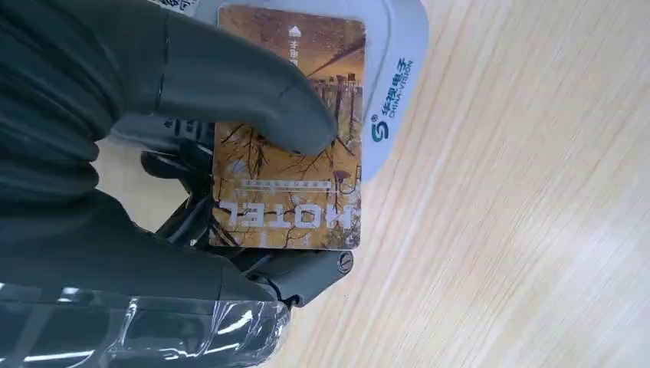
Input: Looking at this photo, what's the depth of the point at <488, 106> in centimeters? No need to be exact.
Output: Somewhere near 16 cm.
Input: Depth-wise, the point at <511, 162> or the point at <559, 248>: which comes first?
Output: Closer: the point at <511, 162>
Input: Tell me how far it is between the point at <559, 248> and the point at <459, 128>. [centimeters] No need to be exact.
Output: I get 12 cm.
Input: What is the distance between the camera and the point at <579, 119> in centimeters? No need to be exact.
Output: Looks like 17 cm.
